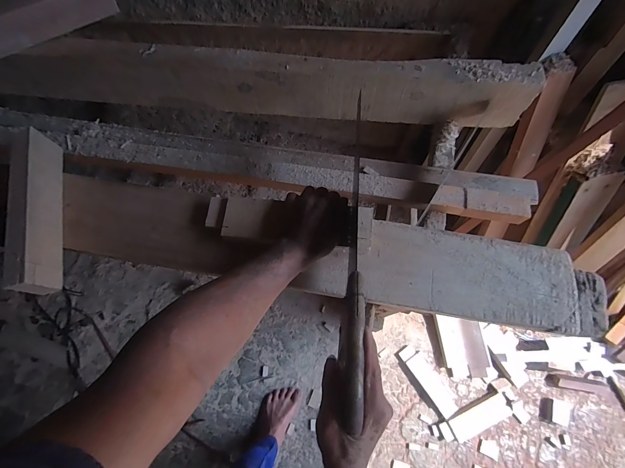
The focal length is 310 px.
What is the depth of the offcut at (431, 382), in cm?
106.7
